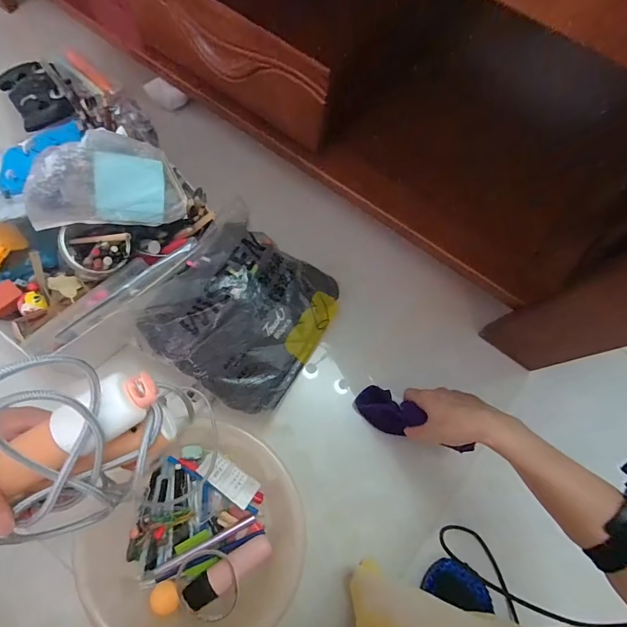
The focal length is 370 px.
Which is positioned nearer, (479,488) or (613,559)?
(613,559)

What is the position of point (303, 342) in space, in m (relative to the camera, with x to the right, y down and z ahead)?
(-0.017, 0.041, 0.526)

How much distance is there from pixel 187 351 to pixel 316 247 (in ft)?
1.15

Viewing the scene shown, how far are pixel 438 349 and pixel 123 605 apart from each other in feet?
2.01

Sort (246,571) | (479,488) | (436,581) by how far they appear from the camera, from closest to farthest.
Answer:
1. (246,571)
2. (436,581)
3. (479,488)

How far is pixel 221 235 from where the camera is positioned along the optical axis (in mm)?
535

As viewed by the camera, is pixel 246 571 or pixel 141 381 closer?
pixel 141 381

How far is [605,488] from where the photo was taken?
0.37 metres

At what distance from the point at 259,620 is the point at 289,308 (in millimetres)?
430

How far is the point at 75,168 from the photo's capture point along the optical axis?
0.39 meters

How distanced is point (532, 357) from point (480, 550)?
0.992 ft

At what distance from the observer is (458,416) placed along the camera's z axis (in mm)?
441

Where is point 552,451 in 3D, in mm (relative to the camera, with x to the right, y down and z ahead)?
(235, 139, 397)

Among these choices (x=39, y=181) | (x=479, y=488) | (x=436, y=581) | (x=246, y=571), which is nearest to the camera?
(x=39, y=181)

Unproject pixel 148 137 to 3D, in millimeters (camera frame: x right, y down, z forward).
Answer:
(-284, -299, 628)

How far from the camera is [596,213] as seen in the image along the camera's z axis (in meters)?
0.47

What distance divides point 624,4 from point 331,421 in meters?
0.52

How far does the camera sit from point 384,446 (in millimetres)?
602

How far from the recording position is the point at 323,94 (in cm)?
52.7

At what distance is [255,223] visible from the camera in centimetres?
79.5

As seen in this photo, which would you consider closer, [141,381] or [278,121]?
[141,381]

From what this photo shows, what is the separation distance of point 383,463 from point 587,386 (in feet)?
1.66

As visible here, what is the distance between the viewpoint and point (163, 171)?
0.45 metres
